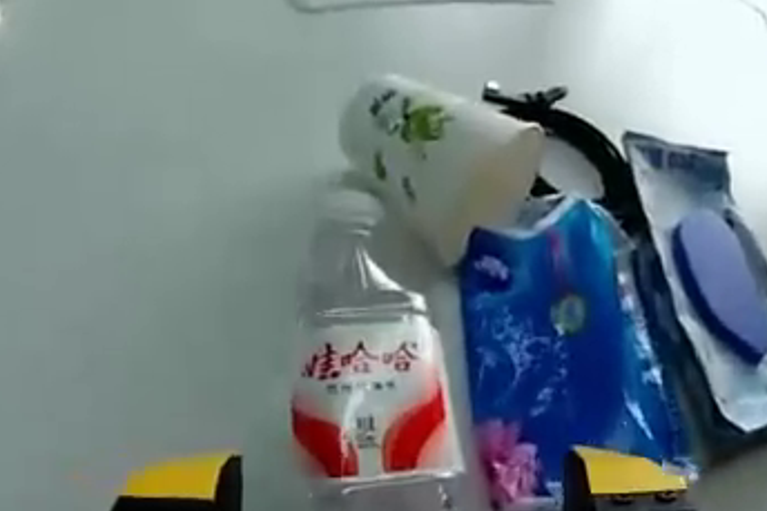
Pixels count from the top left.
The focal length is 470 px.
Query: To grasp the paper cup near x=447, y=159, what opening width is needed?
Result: 0.06 meters
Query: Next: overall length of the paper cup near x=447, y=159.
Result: 0.09 meters
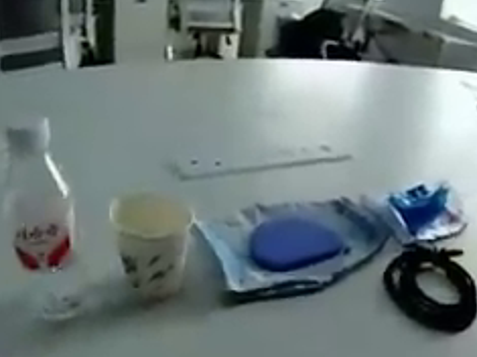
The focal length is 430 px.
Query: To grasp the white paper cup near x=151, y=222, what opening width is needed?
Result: 0.06 meters
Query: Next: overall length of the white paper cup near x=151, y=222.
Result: 0.09 meters
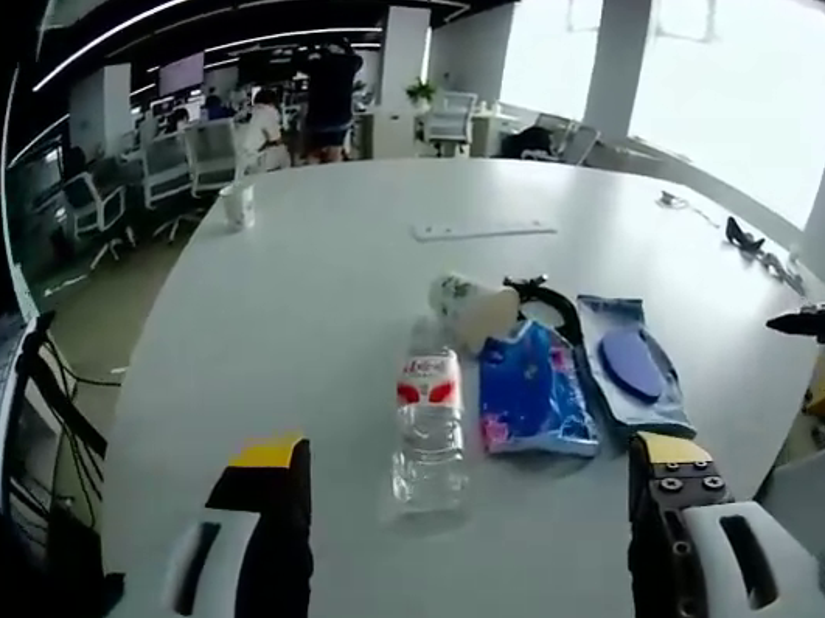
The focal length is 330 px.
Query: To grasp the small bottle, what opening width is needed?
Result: 0.04 meters
